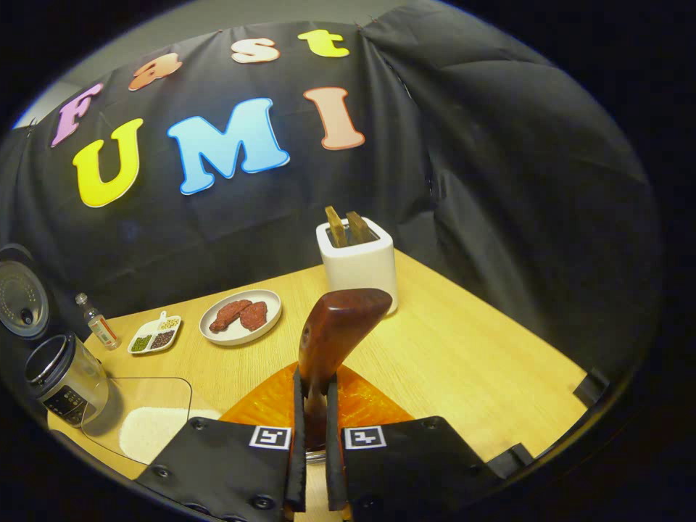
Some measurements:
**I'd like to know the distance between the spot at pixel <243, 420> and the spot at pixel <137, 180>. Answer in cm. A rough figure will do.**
83

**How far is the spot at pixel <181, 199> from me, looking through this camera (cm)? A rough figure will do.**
56

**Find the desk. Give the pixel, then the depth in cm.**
<466, 362>, 31 cm

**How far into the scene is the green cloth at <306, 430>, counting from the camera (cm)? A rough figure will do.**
Green cloth not found

